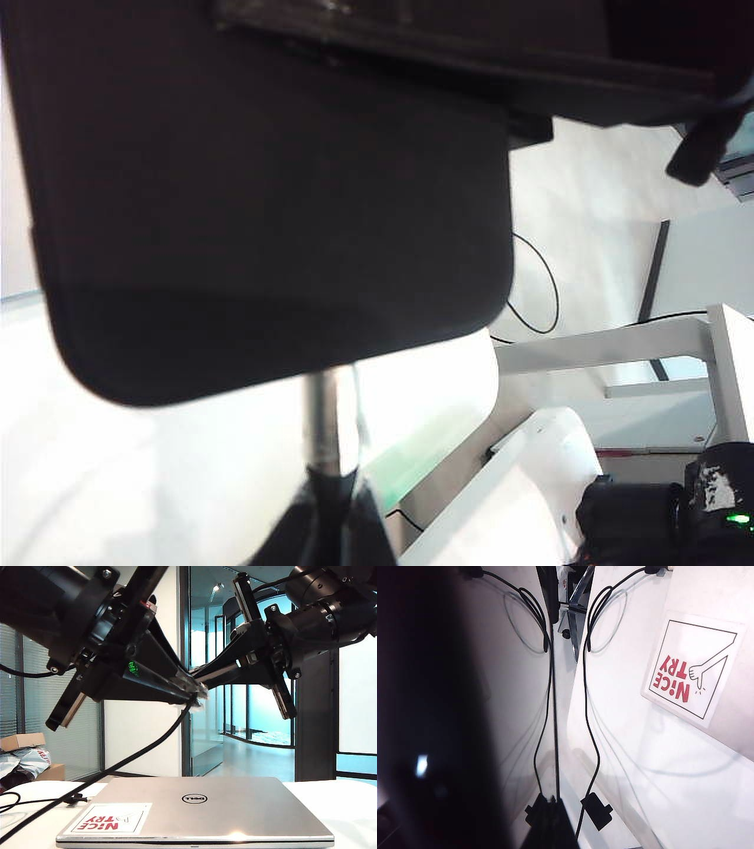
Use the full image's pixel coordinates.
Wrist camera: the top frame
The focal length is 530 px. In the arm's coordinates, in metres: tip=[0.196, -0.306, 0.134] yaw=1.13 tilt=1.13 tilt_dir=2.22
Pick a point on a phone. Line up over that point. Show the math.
Phone: at (272, 201)
Spot straight below the gripper: (41, 507)
Error right in the image ≈ -0.030 m, after correcting for the viewing angle (in raw pixels, the point is right of the landing spot)
Error up in the image ≈ 0.041 m
Image right, in the arm's axes = (cos(yaw), sin(yaw)) = (cos(1.13), sin(1.13)) = (0.427, 0.904)
Image up, in the arm's axes = (-sin(yaw), cos(yaw)) = (-0.904, 0.427)
Move = error right × image right + error up × image up = -0.030 × (0.427, 0.904) + 0.041 × (-0.904, 0.427) = (-0.050, -0.010) m
New position = tip + move = (0.196, -0.306) + (-0.050, -0.010) = (0.146, -0.316) m
Distance to move = √((-0.050)² + (-0.010)²) = 0.051 m
Already lined up (within 0.02 m)? 0.051 ≥ 0.02, so no
